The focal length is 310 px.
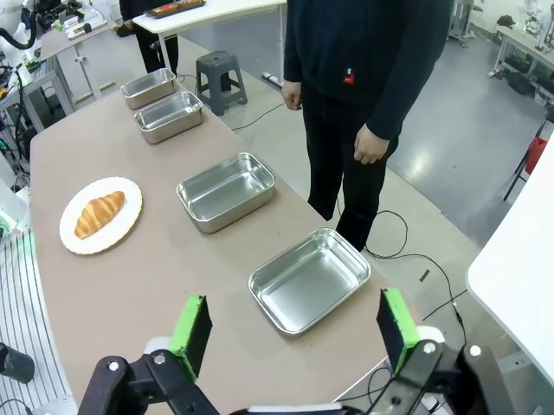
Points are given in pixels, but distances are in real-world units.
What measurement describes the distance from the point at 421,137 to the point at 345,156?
1.533 meters

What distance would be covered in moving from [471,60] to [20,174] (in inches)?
203.26

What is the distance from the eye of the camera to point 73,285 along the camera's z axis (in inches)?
21.25

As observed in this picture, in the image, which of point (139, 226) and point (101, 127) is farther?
point (101, 127)

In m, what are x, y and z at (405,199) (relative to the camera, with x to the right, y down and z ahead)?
(0.787, -0.089, 1.816)

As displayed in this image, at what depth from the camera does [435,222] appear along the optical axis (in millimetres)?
1696

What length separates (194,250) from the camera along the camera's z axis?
0.592m

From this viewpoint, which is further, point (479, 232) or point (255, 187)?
point (479, 232)

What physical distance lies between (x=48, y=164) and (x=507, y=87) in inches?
171.11

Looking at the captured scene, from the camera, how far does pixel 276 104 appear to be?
2.480 m

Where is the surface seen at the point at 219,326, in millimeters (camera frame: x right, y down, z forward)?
(-98, 190, 497)

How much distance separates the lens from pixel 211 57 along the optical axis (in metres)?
2.218

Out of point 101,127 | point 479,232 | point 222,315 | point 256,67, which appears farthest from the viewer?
point 256,67

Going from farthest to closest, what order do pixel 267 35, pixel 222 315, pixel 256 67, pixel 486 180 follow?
1. pixel 267 35
2. pixel 256 67
3. pixel 486 180
4. pixel 222 315

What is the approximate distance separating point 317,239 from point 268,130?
1.838m

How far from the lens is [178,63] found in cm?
307.4

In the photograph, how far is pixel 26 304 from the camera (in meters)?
0.654

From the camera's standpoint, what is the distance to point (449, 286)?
1.434 m

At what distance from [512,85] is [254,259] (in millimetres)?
4116

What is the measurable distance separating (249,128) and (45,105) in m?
1.868

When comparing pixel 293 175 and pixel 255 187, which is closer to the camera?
pixel 255 187

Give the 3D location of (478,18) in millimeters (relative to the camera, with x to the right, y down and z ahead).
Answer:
(3340, -3254, 3678)

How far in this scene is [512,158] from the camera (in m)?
2.058
